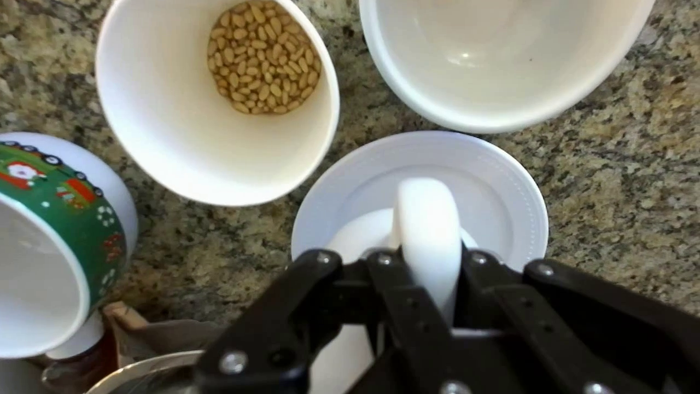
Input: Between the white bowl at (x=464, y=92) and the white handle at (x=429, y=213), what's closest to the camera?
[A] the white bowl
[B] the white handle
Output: B
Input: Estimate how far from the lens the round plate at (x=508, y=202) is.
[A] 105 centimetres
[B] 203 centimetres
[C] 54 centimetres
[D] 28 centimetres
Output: D
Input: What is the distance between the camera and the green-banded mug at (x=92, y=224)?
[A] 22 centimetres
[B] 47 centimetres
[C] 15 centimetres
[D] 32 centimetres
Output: A
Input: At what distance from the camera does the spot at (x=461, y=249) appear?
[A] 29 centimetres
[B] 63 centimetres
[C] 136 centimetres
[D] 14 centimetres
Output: D
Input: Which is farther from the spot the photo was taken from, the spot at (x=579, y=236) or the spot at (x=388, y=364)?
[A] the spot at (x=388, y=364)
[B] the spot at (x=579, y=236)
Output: B
